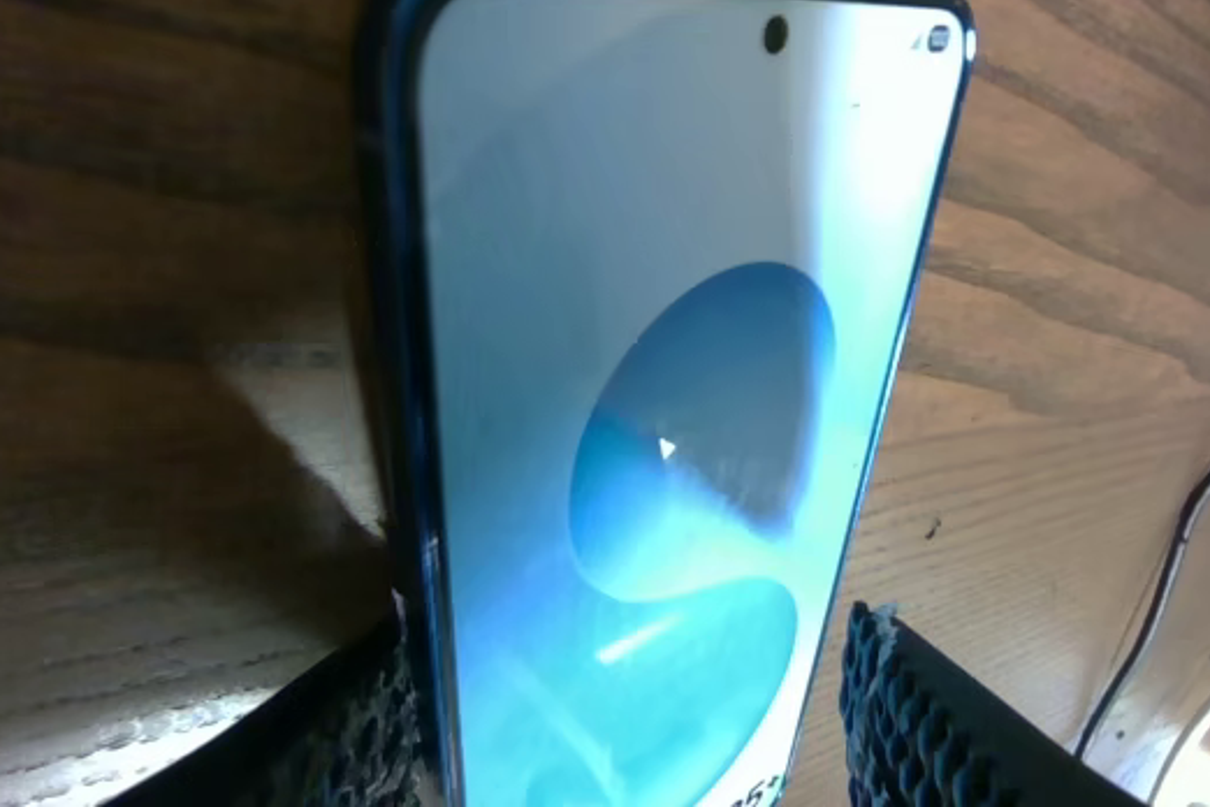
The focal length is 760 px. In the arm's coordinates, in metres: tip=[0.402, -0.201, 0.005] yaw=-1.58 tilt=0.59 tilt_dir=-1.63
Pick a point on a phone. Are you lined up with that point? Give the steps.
Phone: pixel (654, 142)
Where the gripper would land: (613, 630)
Offset right in the image: about 0.004 m
Offset up in the image: about 0.061 m
Image right, in the arm's axes = (cos(yaw), sin(yaw)) = (cos(-1.58), sin(-1.58)) = (-0.009, -1.000)
Image up, in the arm's axes = (-sin(yaw), cos(yaw)) = (1.000, -0.009)
Move = offset right * image right + offset up * image up = 0.004 * (-0.009, -1.000) + 0.061 * (1.000, -0.009) = (0.061, -0.005) m
Target = tip + move = (0.402, -0.201) + (0.061, -0.005) = (0.463, -0.206) m
Distance to move = sqrt(0.061^2 + (-0.005)^2) = 0.061 m
Lined up (within 0.02 m)? 0.061 >= 0.02, so no
